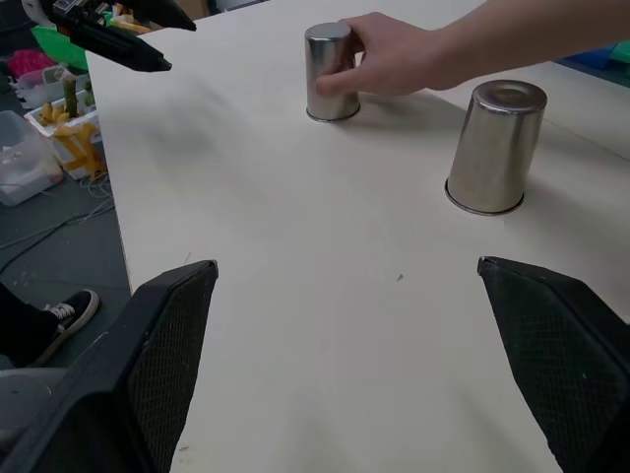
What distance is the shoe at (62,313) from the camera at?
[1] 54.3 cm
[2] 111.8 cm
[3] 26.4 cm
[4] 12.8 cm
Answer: 2
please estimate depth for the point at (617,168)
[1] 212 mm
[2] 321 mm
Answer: 2
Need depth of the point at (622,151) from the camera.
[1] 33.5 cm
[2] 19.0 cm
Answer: 1
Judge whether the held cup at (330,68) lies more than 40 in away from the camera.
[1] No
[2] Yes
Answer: 1
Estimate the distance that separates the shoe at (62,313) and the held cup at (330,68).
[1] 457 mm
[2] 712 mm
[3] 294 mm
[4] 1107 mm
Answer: 4
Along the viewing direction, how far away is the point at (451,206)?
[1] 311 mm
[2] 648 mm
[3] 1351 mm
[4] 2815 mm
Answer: 1
